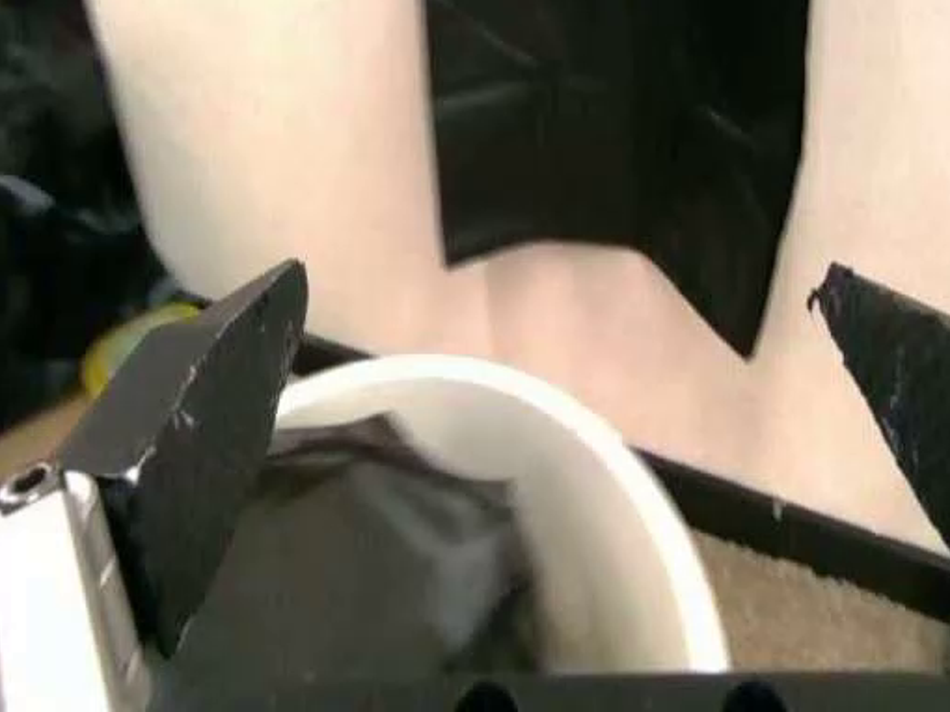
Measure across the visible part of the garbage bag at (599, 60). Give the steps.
Real size ≈ 24.6 cm
Edges: (427, 38), (802, 87)
Apparent size = √((802 − 427)² + (87 − 38)²) = 378 px
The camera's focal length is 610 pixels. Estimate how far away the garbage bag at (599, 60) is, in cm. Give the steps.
Distance = focal length × real size / apparent size = 610 × 24.6 / 378 = 39.7 cm
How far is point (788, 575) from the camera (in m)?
0.565
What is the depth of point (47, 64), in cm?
63.8
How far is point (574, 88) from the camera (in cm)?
45.5
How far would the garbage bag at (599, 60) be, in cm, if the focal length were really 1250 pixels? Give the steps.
Distance = focal length × real size / apparent size = 1250 × 24.6 / 378 = 81.3 cm
